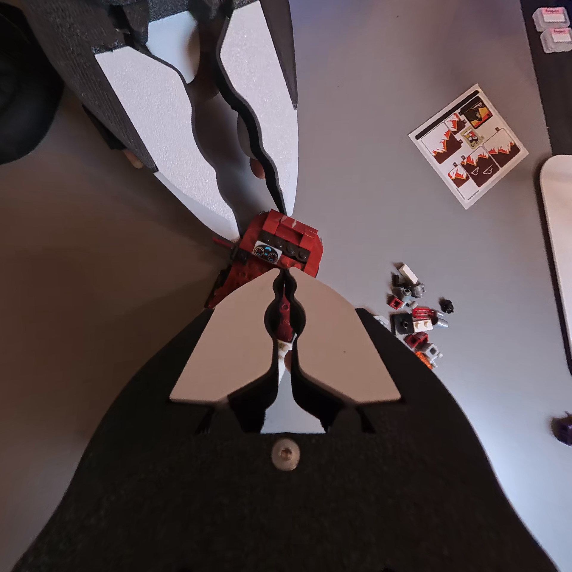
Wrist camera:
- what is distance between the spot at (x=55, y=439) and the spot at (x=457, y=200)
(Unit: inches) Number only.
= 13.6
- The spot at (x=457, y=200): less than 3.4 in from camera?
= No.
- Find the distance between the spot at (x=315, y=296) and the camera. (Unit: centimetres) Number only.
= 10.3
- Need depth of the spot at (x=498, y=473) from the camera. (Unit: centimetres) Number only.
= 19.1
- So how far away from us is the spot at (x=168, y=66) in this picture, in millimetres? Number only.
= 97
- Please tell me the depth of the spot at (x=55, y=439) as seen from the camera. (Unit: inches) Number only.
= 5.8
